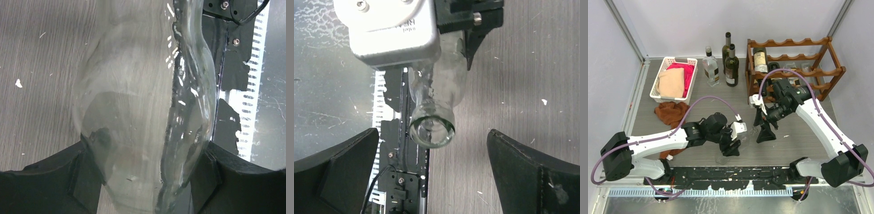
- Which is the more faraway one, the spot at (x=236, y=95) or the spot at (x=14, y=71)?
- the spot at (x=236, y=95)
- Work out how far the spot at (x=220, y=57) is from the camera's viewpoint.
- 27.8 centimeters
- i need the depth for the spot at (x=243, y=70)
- 28.2 centimeters
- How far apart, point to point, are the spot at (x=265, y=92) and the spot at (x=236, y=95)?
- 5.1 centimeters
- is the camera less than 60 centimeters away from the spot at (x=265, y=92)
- yes
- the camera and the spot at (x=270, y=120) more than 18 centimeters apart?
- yes
